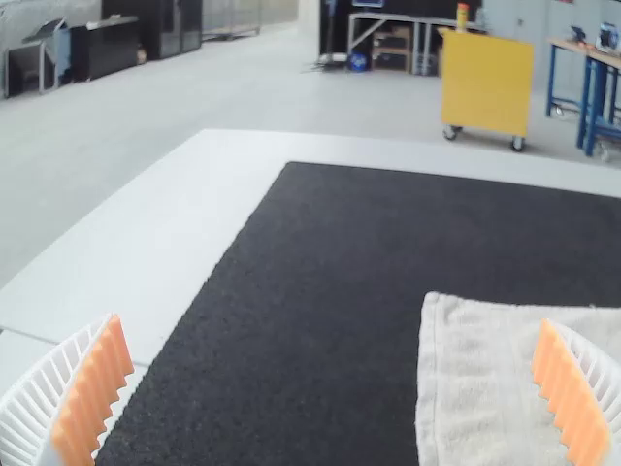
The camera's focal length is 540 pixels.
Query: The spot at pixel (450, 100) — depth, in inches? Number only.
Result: 148.1
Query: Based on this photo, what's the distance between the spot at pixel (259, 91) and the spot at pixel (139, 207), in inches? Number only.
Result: 179.1
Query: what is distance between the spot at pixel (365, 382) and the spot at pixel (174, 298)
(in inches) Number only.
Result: 8.6
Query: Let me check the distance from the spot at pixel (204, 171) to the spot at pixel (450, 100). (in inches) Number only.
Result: 127.0
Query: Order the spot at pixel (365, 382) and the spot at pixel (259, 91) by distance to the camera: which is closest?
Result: spot at pixel (365, 382)
